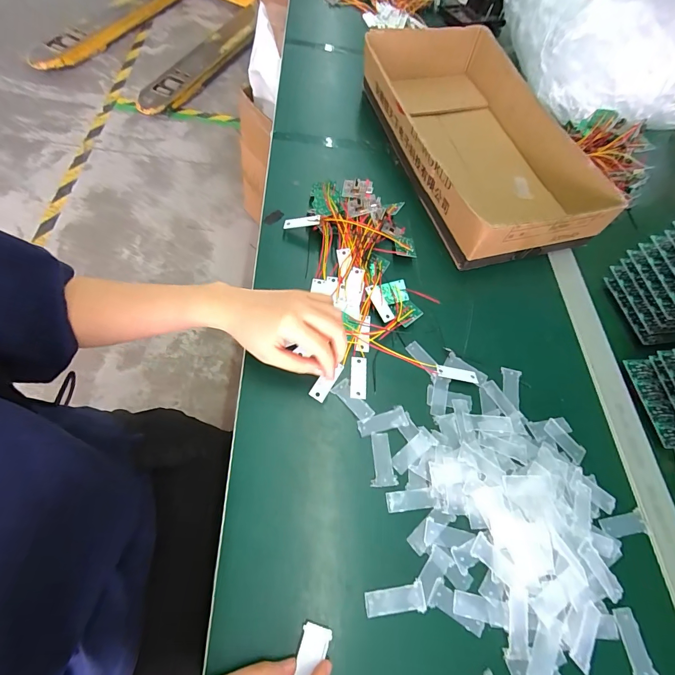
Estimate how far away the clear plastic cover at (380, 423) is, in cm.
35.6
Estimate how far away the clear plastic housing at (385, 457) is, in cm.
34.1
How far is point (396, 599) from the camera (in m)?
0.288
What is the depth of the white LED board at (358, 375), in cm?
38.1
